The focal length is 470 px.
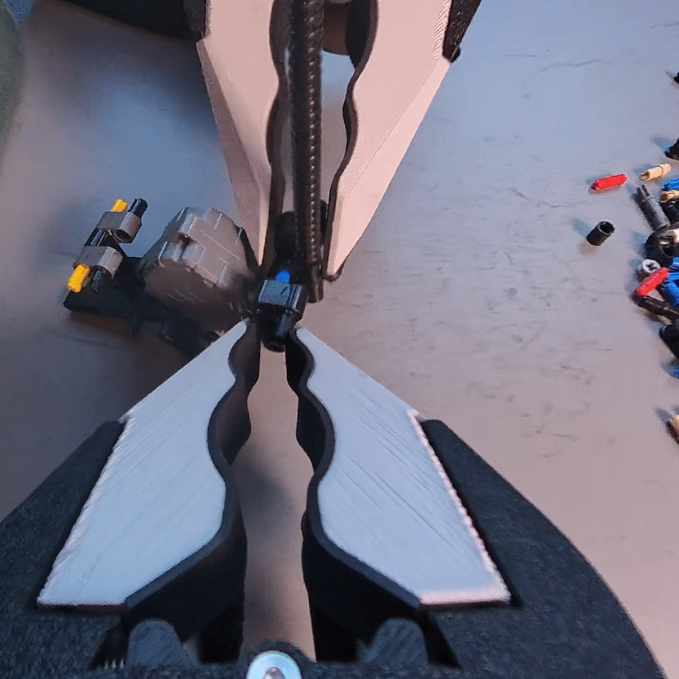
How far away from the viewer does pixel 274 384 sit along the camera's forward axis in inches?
7.07

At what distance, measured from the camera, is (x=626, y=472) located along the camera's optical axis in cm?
18.4

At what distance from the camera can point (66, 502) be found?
7.0 cm

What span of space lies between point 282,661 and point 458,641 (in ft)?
0.074

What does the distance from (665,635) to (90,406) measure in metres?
0.208

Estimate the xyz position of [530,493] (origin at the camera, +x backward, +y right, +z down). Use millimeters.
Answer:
(-175, 66, 56)

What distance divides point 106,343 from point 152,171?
0.090 meters

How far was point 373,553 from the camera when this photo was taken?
0.226 ft

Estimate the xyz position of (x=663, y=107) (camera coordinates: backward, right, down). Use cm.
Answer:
(-28.2, 16.3, -11.8)

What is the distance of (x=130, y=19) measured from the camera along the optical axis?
259 mm

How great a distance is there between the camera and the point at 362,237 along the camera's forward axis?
0.713 feet

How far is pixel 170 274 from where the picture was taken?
5.49 inches

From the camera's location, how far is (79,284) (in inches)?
5.73

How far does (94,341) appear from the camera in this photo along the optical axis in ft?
0.577

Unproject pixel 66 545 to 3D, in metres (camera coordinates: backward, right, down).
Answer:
(-0.063, -0.041, 0.031)
